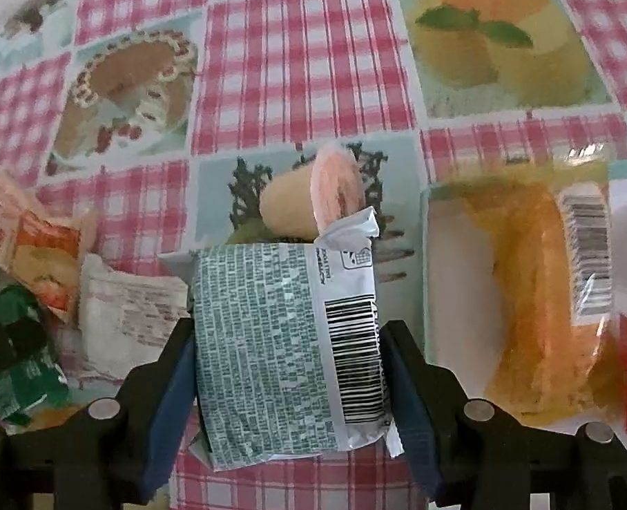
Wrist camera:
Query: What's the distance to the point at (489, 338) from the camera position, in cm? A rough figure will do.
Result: 16 cm
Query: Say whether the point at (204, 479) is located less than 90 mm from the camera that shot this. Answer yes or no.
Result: no
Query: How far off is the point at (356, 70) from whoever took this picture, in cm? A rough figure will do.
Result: 22 cm
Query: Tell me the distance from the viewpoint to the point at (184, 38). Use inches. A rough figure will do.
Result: 10 in
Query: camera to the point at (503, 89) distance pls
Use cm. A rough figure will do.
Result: 20 cm
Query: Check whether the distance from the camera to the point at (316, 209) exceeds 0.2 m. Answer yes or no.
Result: no
